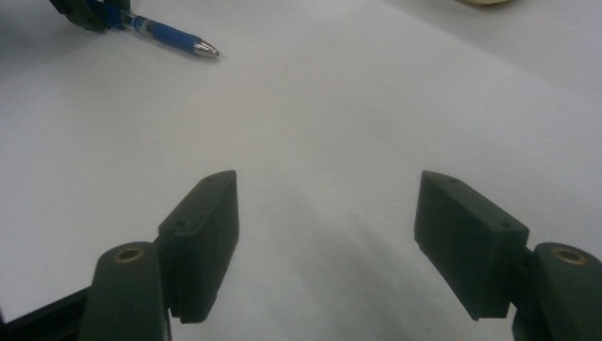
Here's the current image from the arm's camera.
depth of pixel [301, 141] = 16.1 cm
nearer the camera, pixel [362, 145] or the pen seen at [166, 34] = Pixel [362, 145]
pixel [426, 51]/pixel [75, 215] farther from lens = Pixel [426, 51]
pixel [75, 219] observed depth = 14.7 cm
